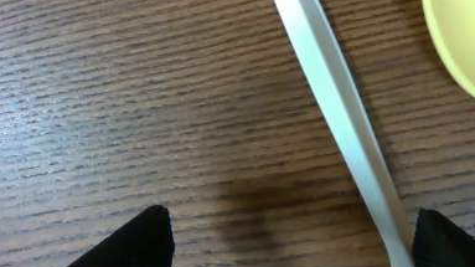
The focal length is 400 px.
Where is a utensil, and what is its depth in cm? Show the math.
Position in the image: (309, 30)
Edges: (321, 111), (359, 97)
Size in the image = sqrt((359 - 321)^2 + (111 - 97)^2) = 40 px
True size: about 1.1 cm
Depth = focal length * true size / size in the image = 400 * 1.1 / 40 = 11.0 cm
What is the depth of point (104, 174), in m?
0.112
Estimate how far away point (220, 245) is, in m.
0.110
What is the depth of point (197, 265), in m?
0.110
